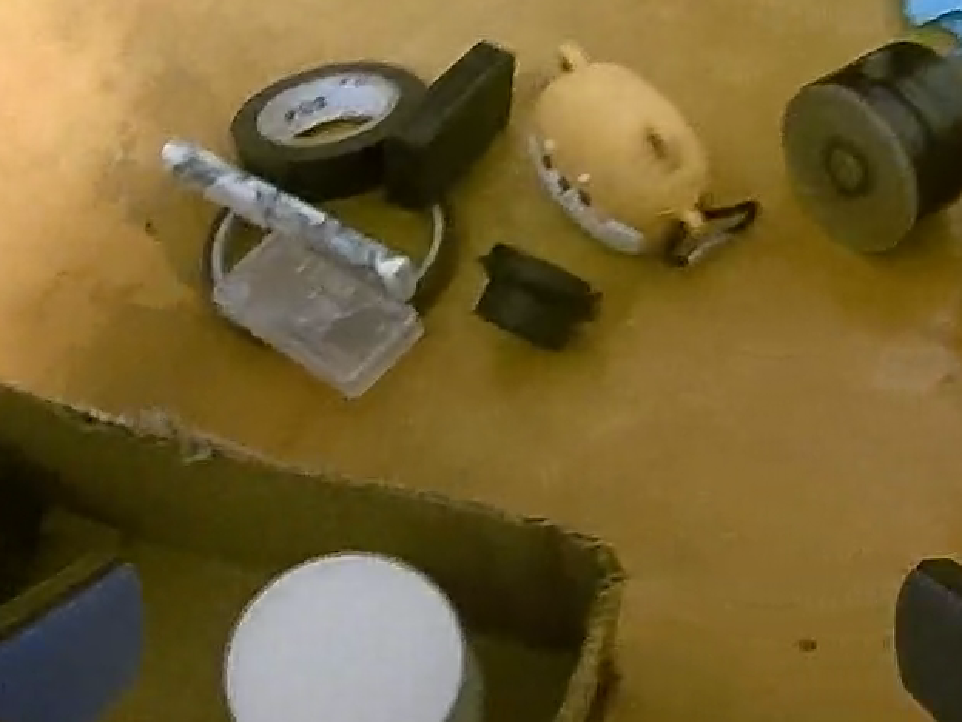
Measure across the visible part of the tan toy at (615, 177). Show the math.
True size ≈ 5.1 cm
Endpoints: (571, 222), (680, 113)
Size in the image = √((680 - 571)² + (222 - 113)²) = 154 px
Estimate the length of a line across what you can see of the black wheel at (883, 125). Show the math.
True size ≈ 5.3 cm
Endpoints: (851, 64), (932, 217)
Size in the image = √((932 - 851)² + (217 - 64)²) = 173 px
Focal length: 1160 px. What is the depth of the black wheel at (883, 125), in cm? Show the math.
Depth = focal length · true size / size in the image = 1160 · 5.3 / 173 = 35.5 cm
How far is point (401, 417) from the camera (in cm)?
35.5
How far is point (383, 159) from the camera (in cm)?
39.2
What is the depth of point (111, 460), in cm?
28.7
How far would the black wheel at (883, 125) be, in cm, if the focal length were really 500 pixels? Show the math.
Depth = focal length · true size / size in the image = 500 · 5.3 / 173 = 15.3 cm
